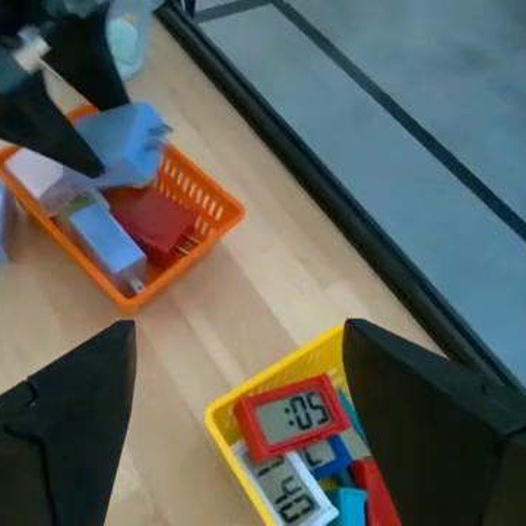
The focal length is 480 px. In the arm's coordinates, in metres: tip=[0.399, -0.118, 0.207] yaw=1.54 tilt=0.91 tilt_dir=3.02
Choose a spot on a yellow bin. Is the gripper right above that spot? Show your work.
Yellow bin: pixel (298, 367)
Where the gripper would land: (175, 472)
Error right in the picture ≈ 0.073 m
Error up in the picture ≈ 0.058 m
Picture right, in the arm's axes = (cos(yaw), sin(yaw)) = (cos(1.54), sin(1.54)) = (0.031, 1.000)
Picture up, in the arm's axes = (-sin(yaw), cos(yaw)) = (-1.000, 0.031)
Move = error right × picture right + error up × picture up = 0.073 × (0.031, 1.000) + 0.058 × (-1.000, 0.031) = (-0.056, 0.075) m
Target = tip + move = (0.399, -0.118) + (-0.056, 0.075) = (0.343, -0.043) m
Distance to move = √((-0.056)² + 0.075²) = 0.094 m
Lined up (within 0.02 m)? 0.094 ≥ 0.02, so no
